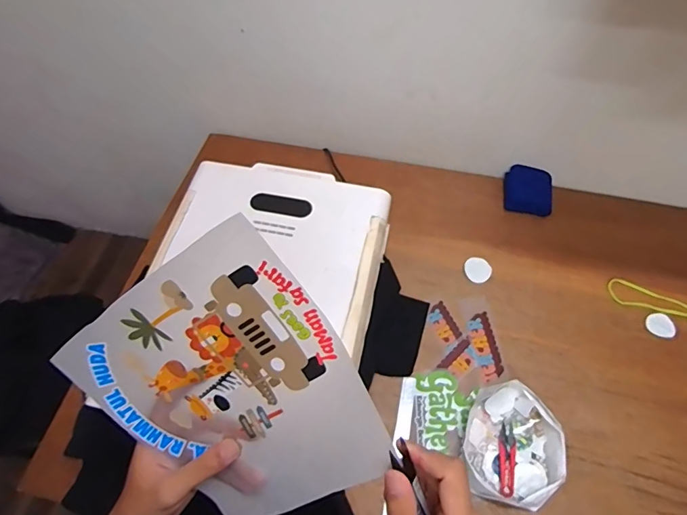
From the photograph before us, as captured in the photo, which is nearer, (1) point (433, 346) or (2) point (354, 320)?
(2) point (354, 320)

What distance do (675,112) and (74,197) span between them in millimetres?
1985

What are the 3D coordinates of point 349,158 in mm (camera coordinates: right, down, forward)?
(15, -267, 1150)

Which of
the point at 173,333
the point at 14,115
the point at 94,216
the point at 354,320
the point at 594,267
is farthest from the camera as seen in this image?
the point at 94,216

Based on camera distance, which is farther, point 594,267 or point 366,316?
point 594,267

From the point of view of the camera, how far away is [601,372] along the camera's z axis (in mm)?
847

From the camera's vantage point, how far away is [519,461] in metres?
0.74

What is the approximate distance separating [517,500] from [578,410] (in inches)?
8.59

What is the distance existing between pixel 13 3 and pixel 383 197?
962 mm

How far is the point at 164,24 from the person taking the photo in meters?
1.31

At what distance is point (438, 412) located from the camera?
806 mm

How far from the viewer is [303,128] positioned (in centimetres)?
112.2

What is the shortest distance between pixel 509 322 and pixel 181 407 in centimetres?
73.0

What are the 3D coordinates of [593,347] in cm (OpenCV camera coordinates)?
(50.9, 18.3, 87.1)

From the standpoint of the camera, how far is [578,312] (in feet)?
2.98

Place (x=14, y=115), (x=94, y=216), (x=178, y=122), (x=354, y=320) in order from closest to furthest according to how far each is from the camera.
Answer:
1. (x=354, y=320)
2. (x=14, y=115)
3. (x=178, y=122)
4. (x=94, y=216)

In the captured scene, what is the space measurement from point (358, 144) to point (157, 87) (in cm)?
81.1

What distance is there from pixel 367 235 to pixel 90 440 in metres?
0.61

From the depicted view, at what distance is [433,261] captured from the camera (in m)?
0.98

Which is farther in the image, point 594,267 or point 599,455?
point 594,267

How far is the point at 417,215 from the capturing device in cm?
104.3

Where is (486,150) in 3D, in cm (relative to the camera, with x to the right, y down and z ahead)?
(36.0, -26.8, 107.4)

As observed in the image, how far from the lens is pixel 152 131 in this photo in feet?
5.34
